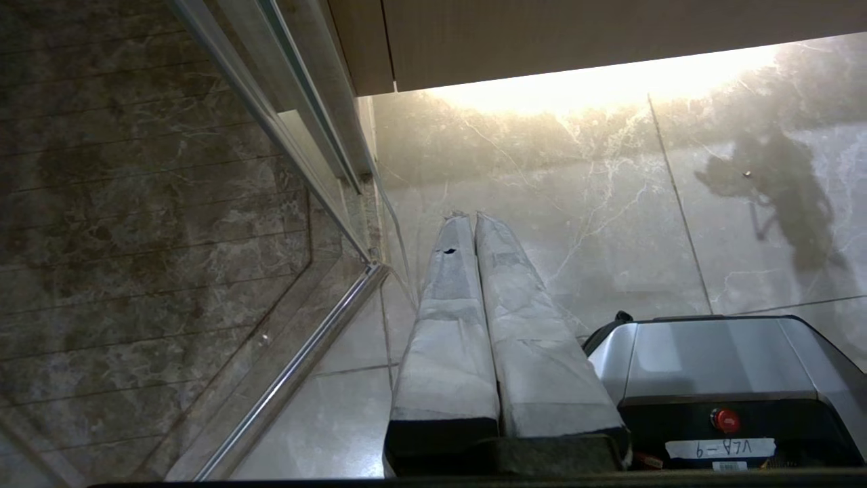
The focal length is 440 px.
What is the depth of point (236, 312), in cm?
77.4
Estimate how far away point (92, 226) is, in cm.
82.3
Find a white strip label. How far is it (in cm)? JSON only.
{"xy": [720, 447], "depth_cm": 51.9}
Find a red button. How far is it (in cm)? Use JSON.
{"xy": [725, 421], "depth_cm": 51.7}
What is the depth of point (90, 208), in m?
0.833
